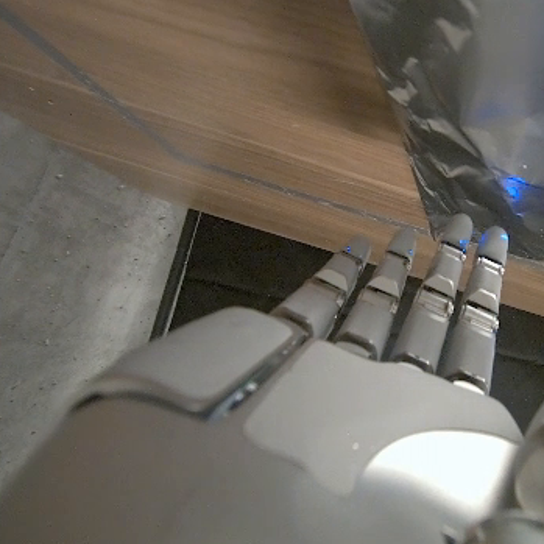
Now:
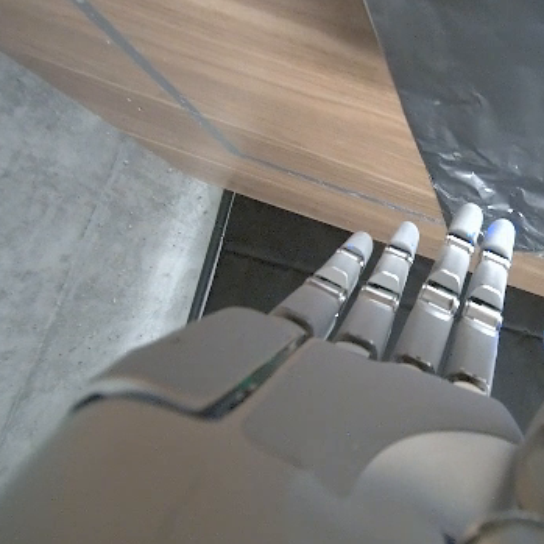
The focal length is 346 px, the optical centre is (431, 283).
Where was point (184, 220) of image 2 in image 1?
[142, 245]
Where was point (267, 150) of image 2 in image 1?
[212, 149]
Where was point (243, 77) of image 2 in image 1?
[138, 21]
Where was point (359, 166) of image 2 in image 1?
[325, 161]
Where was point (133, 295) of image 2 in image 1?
[74, 333]
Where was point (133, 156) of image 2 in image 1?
[69, 170]
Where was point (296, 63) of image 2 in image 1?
out of view
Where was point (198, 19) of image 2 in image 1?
out of view
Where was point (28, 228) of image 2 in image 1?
out of view
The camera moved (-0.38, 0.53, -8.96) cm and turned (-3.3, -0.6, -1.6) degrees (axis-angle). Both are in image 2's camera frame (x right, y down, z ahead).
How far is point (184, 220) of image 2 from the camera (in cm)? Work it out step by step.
Match in image 1: (142, 245)
Lens distortion: small
With the camera's turn undone = (142, 245) rotated by (3.3, 0.6, 1.6) degrees = (147, 217)
Disparity in x = 147 - 184 = -37 px
Pixels from centre = 147 - 431 = -284 px
Depth = (focal length * move right - pixels from centre * move ahead) / disparity = (346 * (-0.38) - (-284) * (-8.96)) / (-37) = (-131.48 - 2544.64) / (-37) = -2676.12 / (-37) = 72.3 cm
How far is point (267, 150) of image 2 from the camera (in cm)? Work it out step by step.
Match in image 1: (212, 149)
Lens distortion: small, but non-square pixels can throw off triangulation
Estimated depth ~ 40.1 cm
